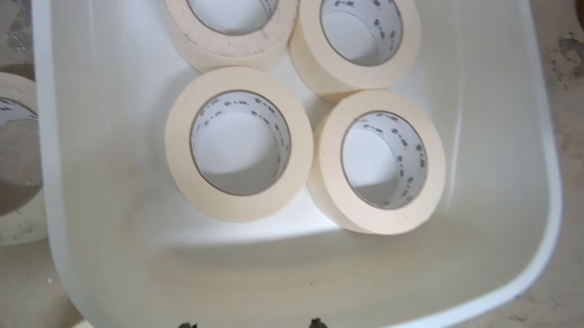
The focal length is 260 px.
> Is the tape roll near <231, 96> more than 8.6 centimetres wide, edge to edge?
yes
